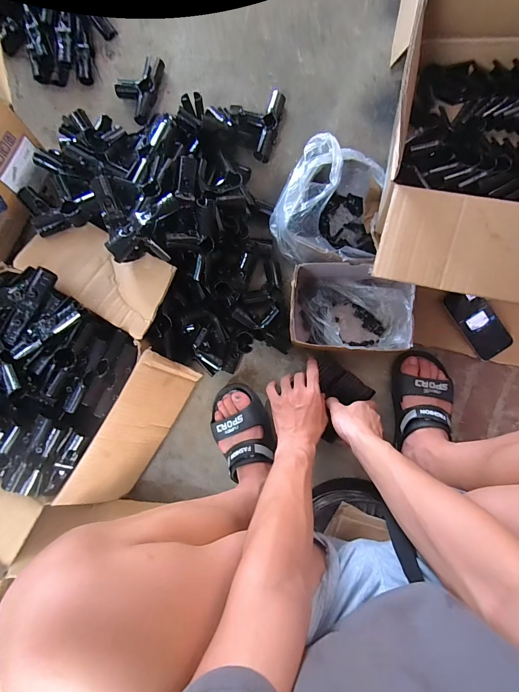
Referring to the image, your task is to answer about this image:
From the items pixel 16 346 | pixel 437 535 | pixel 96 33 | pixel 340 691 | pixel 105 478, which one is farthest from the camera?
pixel 96 33

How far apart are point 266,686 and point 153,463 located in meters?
0.498

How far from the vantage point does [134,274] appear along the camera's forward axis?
0.565m

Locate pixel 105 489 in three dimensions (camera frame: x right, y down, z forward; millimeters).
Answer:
(-276, 258, 599)

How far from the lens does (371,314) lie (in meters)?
0.654

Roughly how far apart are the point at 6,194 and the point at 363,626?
856mm

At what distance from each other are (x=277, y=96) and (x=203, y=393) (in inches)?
24.68

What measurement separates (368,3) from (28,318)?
92.7 cm

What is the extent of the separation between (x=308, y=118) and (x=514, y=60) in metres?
0.348

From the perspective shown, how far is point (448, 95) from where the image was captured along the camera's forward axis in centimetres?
56.2

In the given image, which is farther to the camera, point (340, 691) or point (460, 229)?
point (460, 229)

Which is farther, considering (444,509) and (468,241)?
(468,241)

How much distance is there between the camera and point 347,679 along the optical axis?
0.820 ft

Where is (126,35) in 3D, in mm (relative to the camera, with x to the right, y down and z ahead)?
(-296, -690, 739)

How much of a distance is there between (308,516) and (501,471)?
0.233 meters

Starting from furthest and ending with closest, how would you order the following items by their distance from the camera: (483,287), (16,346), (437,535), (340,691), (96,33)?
(96,33) → (16,346) → (483,287) → (437,535) → (340,691)

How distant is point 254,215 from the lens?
675 mm

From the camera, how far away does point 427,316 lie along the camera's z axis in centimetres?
66.3

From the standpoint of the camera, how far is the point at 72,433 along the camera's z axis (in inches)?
21.60

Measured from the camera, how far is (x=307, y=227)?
57.4cm

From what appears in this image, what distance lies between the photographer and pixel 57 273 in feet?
1.824

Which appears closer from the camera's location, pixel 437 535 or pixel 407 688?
pixel 407 688

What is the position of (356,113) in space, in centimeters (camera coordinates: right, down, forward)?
(20.1, -48.4, 69.5)
